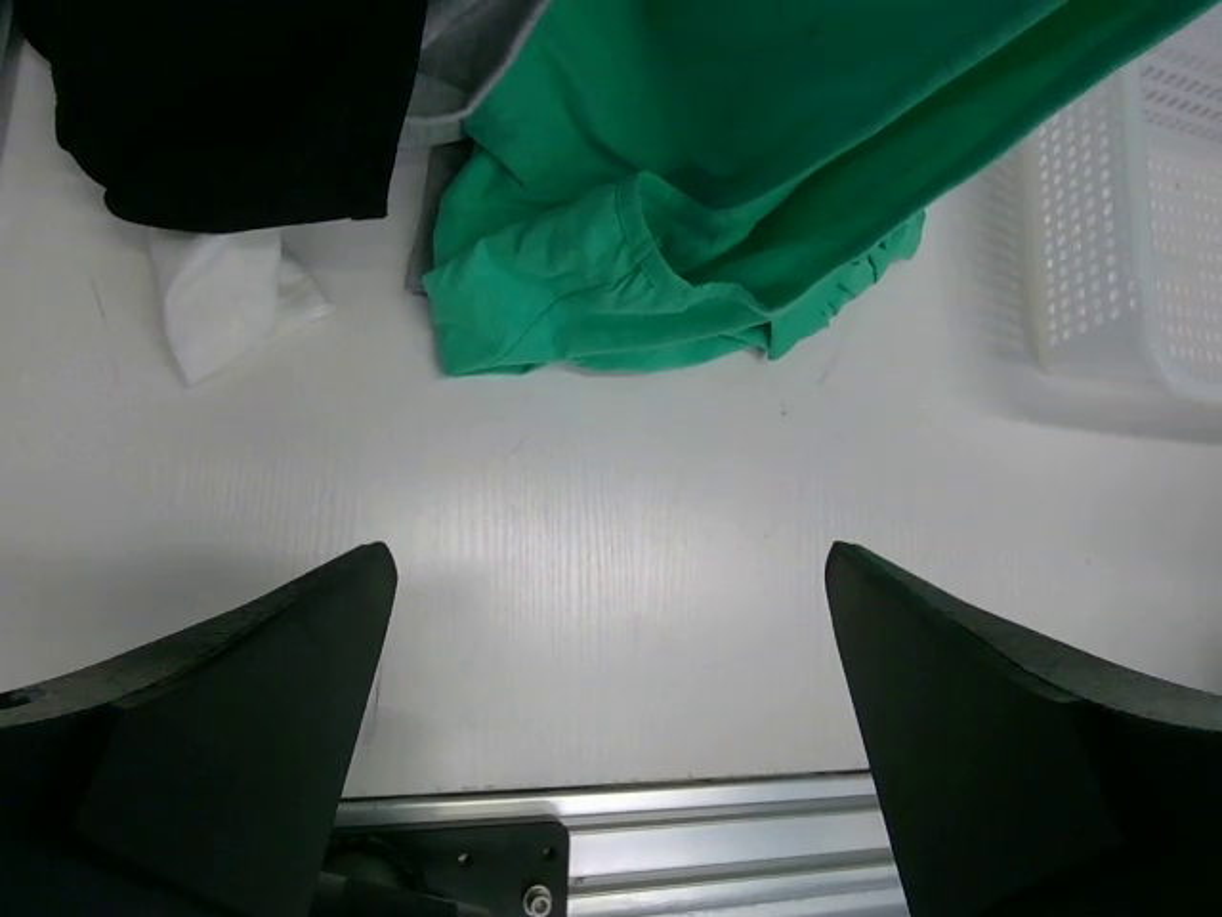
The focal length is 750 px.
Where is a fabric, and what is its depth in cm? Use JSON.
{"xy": [235, 295], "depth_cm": 32.6}
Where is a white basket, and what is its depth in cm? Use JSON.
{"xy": [1121, 172], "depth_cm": 40.9}
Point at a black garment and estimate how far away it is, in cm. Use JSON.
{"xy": [222, 115], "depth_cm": 25.0}
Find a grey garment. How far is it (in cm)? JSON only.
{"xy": [472, 39], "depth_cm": 25.1}
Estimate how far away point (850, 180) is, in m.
0.259
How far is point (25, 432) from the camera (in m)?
0.316
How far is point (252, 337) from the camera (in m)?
0.335
